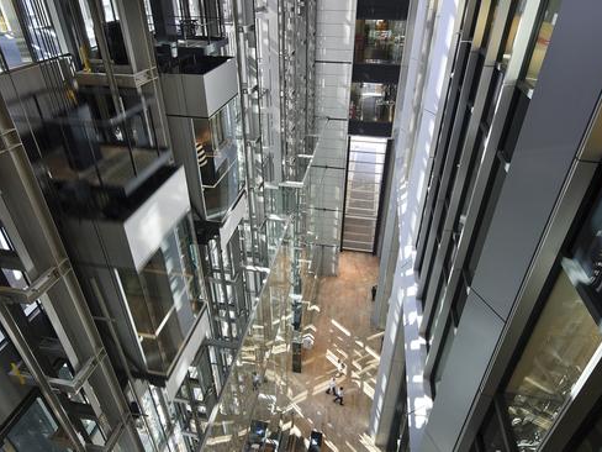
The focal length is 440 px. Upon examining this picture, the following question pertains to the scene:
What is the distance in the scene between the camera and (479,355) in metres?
5.15

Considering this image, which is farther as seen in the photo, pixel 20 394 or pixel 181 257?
pixel 181 257

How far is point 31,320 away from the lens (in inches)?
156

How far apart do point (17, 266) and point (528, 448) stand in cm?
493

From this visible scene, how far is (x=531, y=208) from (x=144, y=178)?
3.74m

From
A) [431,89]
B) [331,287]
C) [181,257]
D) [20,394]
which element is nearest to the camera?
[20,394]

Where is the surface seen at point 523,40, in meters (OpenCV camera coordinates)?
(2.60, -2.17, 5.09)

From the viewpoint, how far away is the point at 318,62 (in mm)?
16857

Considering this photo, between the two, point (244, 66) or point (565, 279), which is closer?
point (565, 279)

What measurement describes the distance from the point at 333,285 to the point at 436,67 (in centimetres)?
1241

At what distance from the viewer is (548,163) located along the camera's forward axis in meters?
3.80

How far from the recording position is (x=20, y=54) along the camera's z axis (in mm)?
3356

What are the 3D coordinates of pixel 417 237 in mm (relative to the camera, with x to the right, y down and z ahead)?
(3032, 304, 11335)

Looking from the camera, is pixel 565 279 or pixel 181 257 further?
pixel 181 257

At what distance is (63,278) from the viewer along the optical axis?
3732 millimetres

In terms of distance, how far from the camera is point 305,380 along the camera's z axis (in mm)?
16234

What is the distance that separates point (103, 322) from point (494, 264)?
13.6 feet

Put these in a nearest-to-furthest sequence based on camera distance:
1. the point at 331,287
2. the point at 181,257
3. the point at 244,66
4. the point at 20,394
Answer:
1. the point at 20,394
2. the point at 181,257
3. the point at 244,66
4. the point at 331,287

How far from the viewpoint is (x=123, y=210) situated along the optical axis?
380 cm

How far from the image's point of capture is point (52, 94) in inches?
144

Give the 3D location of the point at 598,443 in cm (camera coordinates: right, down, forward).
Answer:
(234, 171, 342)

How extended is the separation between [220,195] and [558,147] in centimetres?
456

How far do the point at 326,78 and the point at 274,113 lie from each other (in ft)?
23.2
